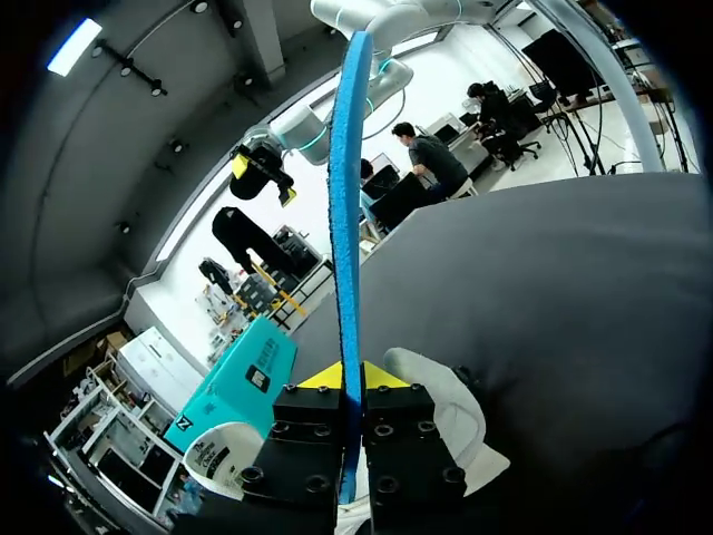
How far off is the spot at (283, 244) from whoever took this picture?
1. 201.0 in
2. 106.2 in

2

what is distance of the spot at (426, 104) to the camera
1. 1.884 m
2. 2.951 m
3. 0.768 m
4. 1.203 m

2

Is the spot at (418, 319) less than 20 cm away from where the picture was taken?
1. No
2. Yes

1

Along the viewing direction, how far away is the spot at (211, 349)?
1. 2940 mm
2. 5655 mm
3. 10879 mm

1

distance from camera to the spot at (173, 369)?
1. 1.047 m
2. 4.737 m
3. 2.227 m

3

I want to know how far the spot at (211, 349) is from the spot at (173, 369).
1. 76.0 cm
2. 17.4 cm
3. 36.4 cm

1

